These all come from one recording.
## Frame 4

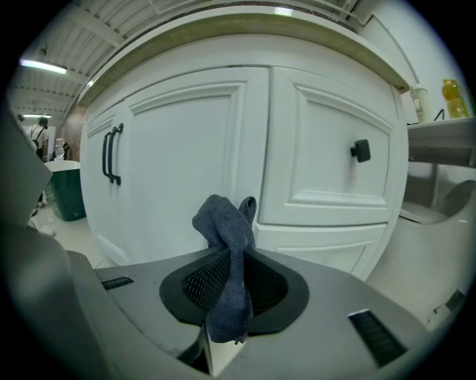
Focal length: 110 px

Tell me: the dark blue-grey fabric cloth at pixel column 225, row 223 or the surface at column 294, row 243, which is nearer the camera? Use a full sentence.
Out of the dark blue-grey fabric cloth at pixel column 225, row 223 and the surface at column 294, row 243, closest to the camera is the dark blue-grey fabric cloth at pixel column 225, row 223.
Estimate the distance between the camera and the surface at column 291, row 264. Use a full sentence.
The distance from the camera to the surface at column 291, row 264 is 68 mm.
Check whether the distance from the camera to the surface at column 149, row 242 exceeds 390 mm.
no
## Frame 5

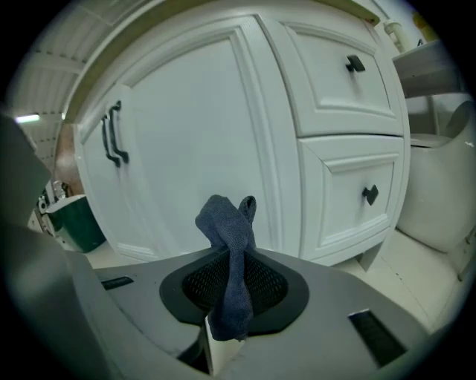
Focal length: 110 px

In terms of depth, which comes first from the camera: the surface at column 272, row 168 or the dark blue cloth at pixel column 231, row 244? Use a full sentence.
When the surface at column 272, row 168 and the dark blue cloth at pixel column 231, row 244 are compared by distance to the camera, the closer is the dark blue cloth at pixel column 231, row 244.
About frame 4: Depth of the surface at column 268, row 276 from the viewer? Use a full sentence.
The surface at column 268, row 276 sits 65 mm from the camera.
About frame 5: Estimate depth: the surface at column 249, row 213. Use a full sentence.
Judging by eye, the surface at column 249, row 213 is 116 mm from the camera.
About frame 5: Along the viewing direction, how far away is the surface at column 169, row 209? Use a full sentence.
From where the picture was taken, the surface at column 169, row 209 is about 180 mm away.
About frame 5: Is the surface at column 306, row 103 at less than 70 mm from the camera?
no
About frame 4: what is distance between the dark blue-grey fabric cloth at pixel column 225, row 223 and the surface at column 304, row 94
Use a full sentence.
The distance separating the dark blue-grey fabric cloth at pixel column 225, row 223 and the surface at column 304, row 94 is roughly 191 mm.
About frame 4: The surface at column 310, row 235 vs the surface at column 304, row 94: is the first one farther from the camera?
yes
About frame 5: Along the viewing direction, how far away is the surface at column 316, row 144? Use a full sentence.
Along the camera's viewing axis, the surface at column 316, row 144 is 124 mm out.
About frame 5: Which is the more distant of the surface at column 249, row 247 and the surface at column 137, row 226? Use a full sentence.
Of the surface at column 249, row 247 and the surface at column 137, row 226, the one farther from the camera is the surface at column 137, row 226.
